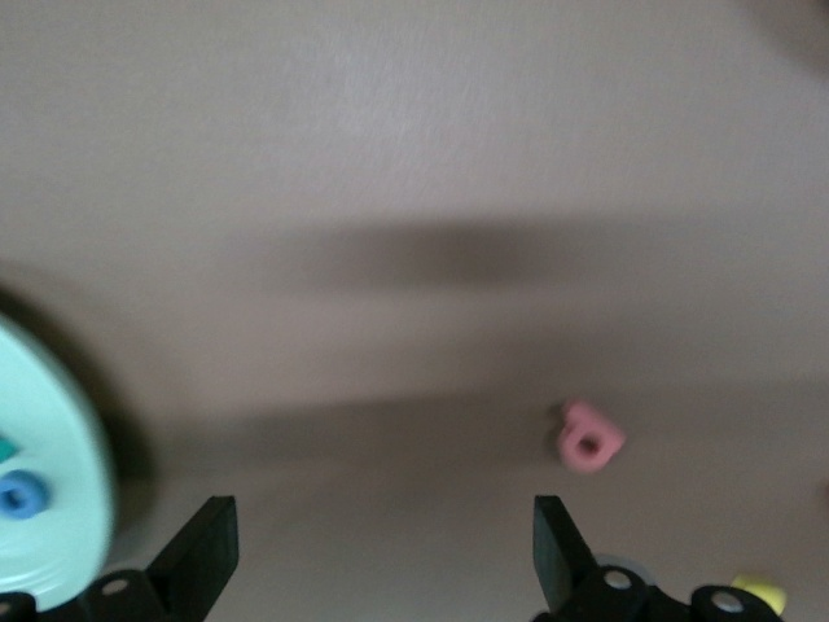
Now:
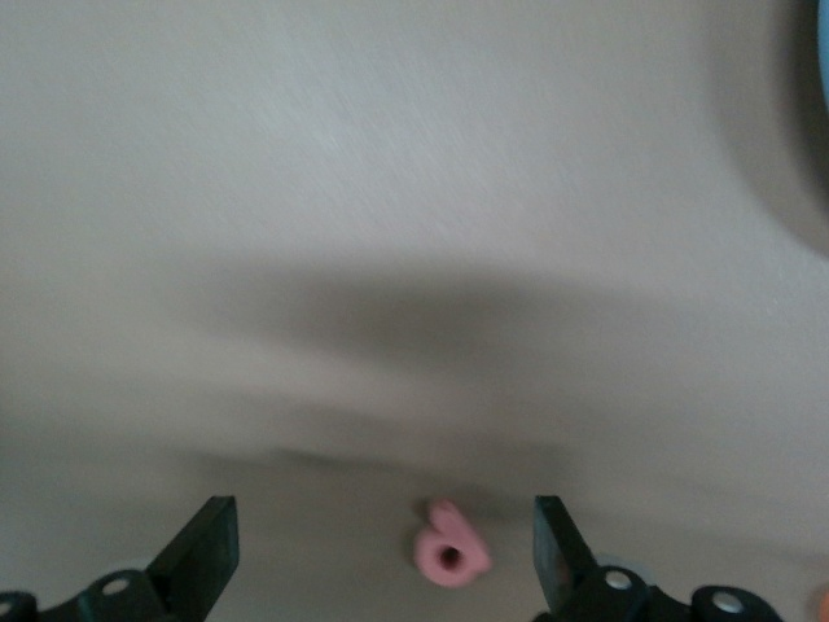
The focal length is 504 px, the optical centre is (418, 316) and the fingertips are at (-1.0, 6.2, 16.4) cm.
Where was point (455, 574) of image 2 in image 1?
[596, 459]
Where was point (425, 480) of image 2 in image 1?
[554, 387]
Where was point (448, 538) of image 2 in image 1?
[584, 432]
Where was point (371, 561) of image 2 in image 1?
[522, 467]
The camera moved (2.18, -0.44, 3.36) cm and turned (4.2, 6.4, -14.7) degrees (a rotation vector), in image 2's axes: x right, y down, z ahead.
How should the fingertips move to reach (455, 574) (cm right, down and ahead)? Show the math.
In image 1: (596, 459)
Lens distortion: small
Corrected for the turn = (596, 459) rotated by (-4.2, -6.4, 14.7) degrees = (493, 528)
Shift in y = 528 − 574 = -46 px
Pixels from centre = 528 − 316 = 212 px
Depth = (focal length × move down − pixels from centre × move ahead) ÷ shift = (504 × (-0.44) − 212 × 3.36) ÷ (-46) = (-221.76 − 712.32) ÷ (-46) = -934.08 ÷ (-46) = 20.3 cm
Right of the camera = (x − centre x) × depth ÷ focal length = (455 − 418) × 20.3 ÷ 504 = 1.5 cm
Down from the camera = (y − centre y) × depth ÷ focal length = (574 − 316) × 20.3 ÷ 504 = 10.4 cm
From the fingertips = (right, down, depth) − fingertips = (1.5, 10.4, 20.3) − (-1.0, 6.2, 16.4) = (2.5, 4.2, 3.9) cm
Would the fingertips close on that exact spot? no
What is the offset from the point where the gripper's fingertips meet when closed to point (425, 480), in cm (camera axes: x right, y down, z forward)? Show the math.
In image 1: (554, 387)
Lens distortion: small
Corrected for the turn = (554, 387) rotated by (-4.2, -6.4, 14.7) degrees = (470, 448)
Shift in x = 470 − 425 = 45 px
Pixels from centre = 470 − 418 = 52 px
Depth = (focal length × move right − pixels from centre × move ahead) ÷ shift = (504 × 2.18 − 52 × 3.36) ÷ 45 = (1098.72 − 174.72) ÷ 45 = 924 ÷ 45 = 20.5 cm
Right of the camera = (x − centre x) × depth ÷ focal length = (425 − 418) × 20.5 ÷ 504 = 0.3 cm
Down from the camera = (y − centre y) × depth ÷ focal length = (480 − 316) × 20.5 ÷ 504 = 6.7 cm
From the fingertips = (right, down, depth) − fingertips = (0.3, 6.7, 20.5) − (-1.0, 6.2, 16.4) = (1.3, 0.5, 4.1) cm
Would the fingertips close on that exact spot? no
